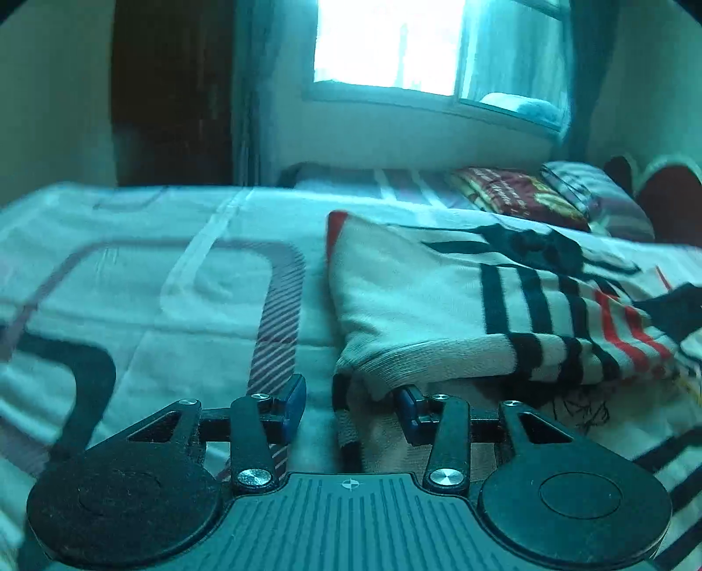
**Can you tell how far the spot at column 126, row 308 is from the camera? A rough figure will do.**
That's 197 mm.

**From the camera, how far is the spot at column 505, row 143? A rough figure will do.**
It's about 1696 mm away.

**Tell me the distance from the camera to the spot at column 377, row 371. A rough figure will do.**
I'd estimate 141 mm.

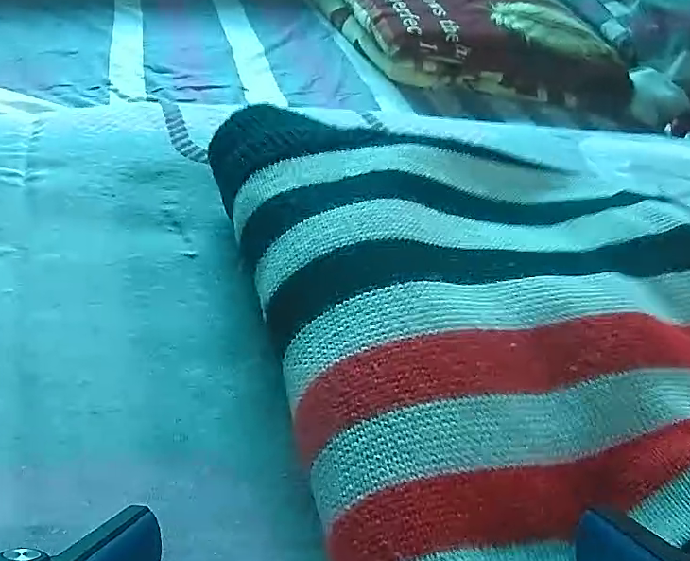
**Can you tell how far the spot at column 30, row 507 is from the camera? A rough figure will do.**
That's 159 mm.

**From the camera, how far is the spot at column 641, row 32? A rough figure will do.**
It's about 1320 mm away.

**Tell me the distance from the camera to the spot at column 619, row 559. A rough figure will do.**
I'd estimate 114 mm.

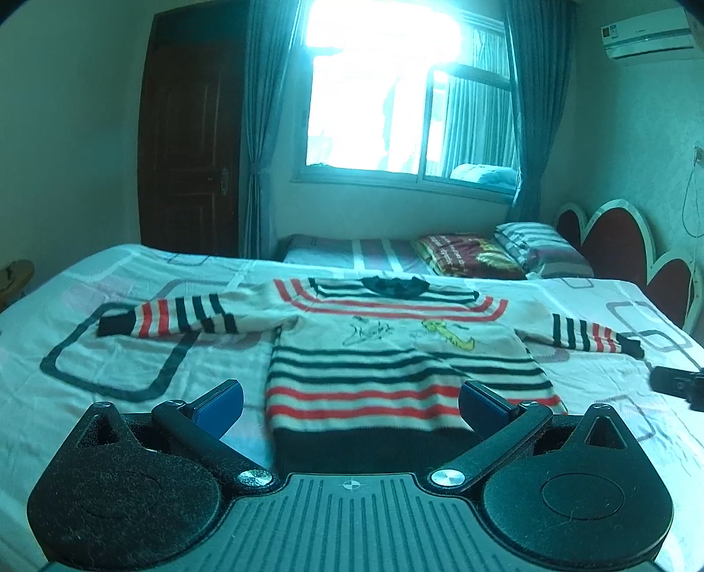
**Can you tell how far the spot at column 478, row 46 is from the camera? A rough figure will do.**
That's 1787 mm.

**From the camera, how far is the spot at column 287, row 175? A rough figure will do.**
It's about 2108 mm away.

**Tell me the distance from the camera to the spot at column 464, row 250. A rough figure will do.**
I'd estimate 1798 mm.

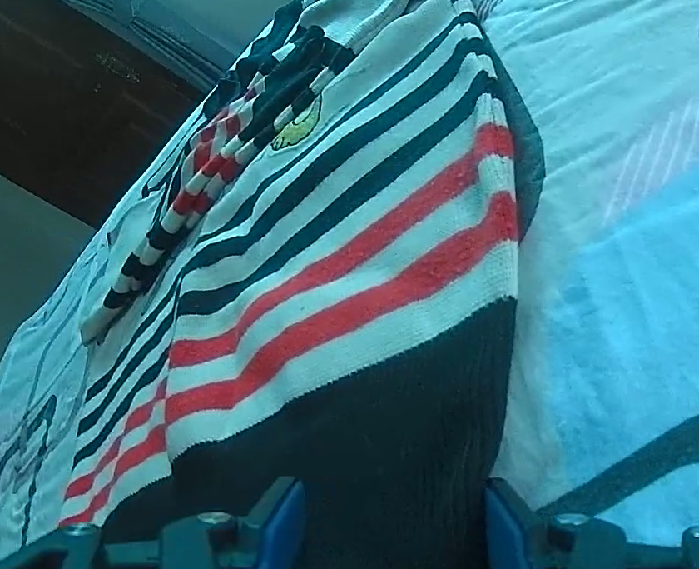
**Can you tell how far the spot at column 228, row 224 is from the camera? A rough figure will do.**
That's 415 mm.

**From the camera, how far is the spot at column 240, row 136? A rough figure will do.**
It's about 457 mm away.

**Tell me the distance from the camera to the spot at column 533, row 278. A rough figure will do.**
I'd estimate 190 mm.

